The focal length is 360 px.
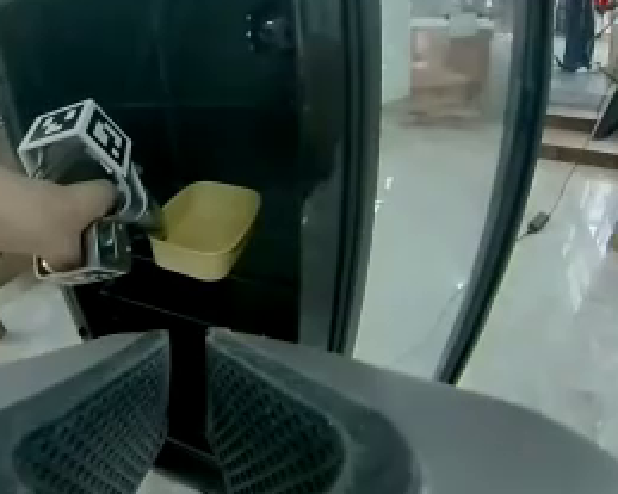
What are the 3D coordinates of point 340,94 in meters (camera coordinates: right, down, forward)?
(0.019, -0.078, 0.183)

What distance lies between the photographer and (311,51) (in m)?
0.177

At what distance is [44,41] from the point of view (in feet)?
0.888

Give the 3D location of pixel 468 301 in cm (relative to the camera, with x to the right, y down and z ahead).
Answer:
(24.9, 8.9, 59.3)

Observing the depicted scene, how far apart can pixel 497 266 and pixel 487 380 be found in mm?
742

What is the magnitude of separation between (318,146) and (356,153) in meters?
0.023

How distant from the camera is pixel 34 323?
1119 mm

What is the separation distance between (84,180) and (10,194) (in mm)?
84

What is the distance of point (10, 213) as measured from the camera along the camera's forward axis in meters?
0.204

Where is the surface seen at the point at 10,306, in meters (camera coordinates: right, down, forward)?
(-1.151, 0.312, 1.147)

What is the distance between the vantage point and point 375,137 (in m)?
0.196

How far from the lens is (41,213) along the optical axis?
22.6 cm

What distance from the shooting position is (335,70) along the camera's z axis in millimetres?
177

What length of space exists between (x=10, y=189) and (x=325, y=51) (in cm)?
24.0

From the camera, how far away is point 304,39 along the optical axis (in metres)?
0.175

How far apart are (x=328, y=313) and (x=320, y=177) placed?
0.103 m

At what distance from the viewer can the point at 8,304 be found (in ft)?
3.786
